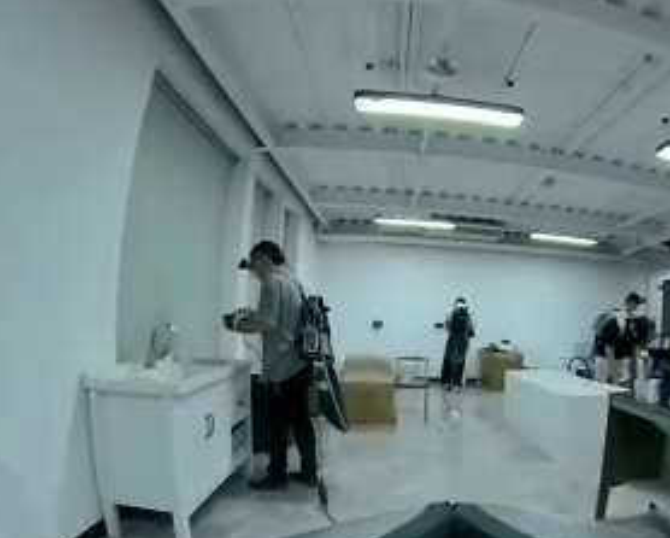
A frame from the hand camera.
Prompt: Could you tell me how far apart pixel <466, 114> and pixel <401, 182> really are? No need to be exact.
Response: ~2.2 m

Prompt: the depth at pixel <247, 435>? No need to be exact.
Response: Somewhere near 2.3 m.

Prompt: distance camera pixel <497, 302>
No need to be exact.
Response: Somewhere near 4.6 m.

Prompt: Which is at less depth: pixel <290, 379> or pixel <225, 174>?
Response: Closer: pixel <290, 379>

